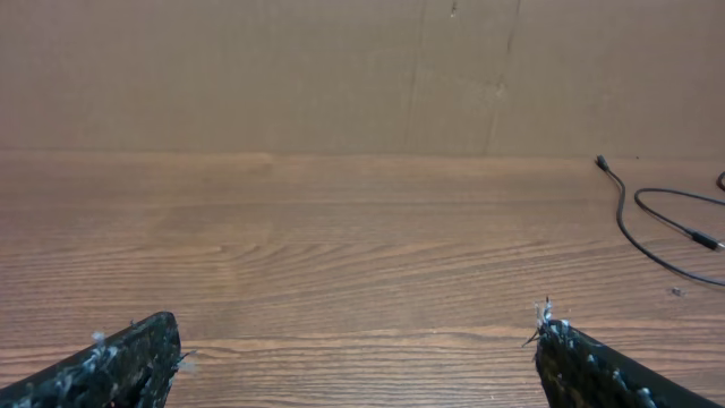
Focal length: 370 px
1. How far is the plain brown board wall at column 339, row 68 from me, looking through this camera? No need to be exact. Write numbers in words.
Fifty-six centimetres
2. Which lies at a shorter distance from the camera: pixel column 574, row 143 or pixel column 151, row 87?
Pixel column 151, row 87
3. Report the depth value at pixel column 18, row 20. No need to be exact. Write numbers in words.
Forty-nine centimetres
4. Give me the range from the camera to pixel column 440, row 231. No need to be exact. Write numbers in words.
Forty-four centimetres
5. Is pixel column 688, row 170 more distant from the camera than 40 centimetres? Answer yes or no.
Yes
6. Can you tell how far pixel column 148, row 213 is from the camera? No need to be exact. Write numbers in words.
Forty-three centimetres
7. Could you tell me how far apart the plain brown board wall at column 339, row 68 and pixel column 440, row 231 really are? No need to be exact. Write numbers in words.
Thirty centimetres
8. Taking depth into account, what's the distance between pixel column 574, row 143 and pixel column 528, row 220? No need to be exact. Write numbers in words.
Twenty-nine centimetres
